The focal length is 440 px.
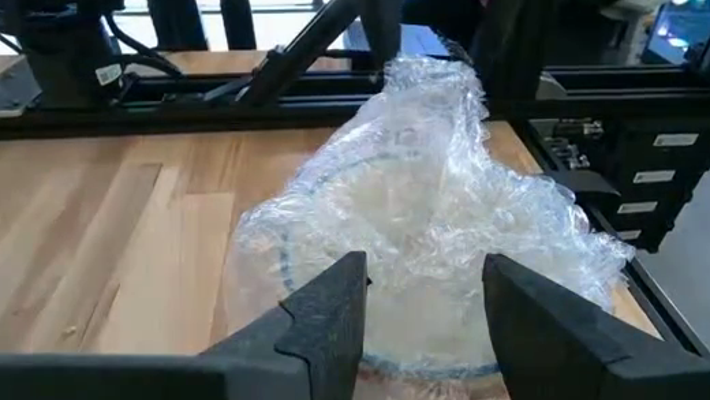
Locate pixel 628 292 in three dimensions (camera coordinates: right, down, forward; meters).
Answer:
(0.144, 0.049, 0.222)

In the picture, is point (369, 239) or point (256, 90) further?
point (256, 90)

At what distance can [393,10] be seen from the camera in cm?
21.4

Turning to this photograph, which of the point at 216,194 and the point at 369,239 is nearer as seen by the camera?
the point at 369,239

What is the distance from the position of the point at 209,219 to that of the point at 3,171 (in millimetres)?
146

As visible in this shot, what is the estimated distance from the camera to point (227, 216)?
0.865ft

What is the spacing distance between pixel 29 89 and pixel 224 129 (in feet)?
0.568

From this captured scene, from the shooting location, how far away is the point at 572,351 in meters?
0.063

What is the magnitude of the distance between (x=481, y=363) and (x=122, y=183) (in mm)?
255

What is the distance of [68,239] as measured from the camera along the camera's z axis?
0.811 ft

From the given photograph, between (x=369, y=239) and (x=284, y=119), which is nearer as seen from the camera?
(x=369, y=239)

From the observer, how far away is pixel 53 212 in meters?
0.264

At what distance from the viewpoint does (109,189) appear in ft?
0.920

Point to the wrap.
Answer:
(422,208)

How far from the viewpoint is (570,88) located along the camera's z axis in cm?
35.9

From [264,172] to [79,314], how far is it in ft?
0.433

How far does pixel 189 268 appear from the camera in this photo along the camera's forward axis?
0.232 metres

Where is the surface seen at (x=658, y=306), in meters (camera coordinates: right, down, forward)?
(0.158, 0.056, 0.218)
